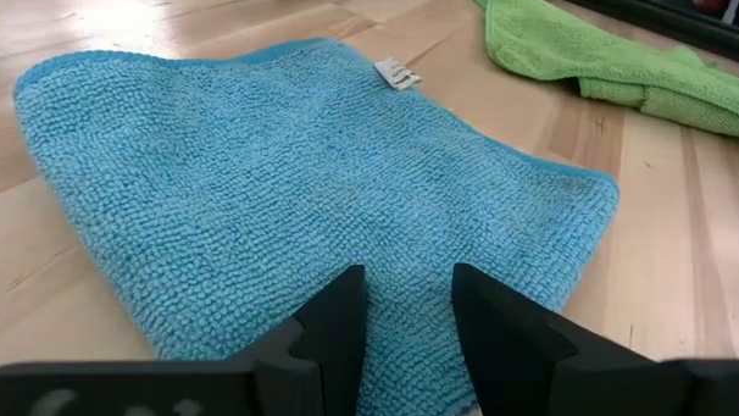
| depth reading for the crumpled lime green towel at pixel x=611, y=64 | 27 cm. |
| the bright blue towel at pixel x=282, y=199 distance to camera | 13 cm. |
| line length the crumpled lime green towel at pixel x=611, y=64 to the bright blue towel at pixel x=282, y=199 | 25 cm. |
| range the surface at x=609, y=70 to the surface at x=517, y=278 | 20 cm. |
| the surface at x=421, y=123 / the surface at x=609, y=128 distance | 13 cm. |
